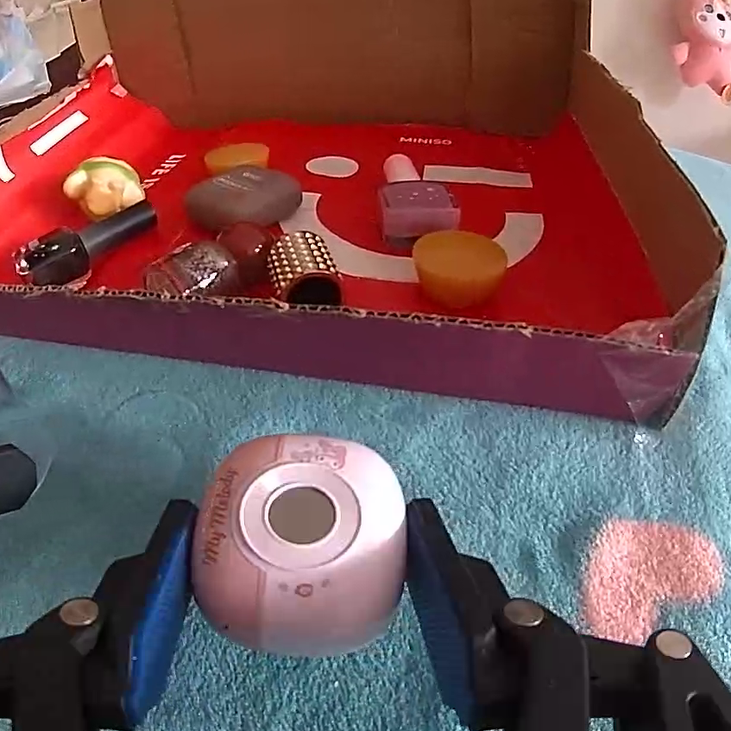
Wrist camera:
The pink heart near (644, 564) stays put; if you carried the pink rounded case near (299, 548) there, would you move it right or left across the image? right
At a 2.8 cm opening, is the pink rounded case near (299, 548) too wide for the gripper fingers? yes
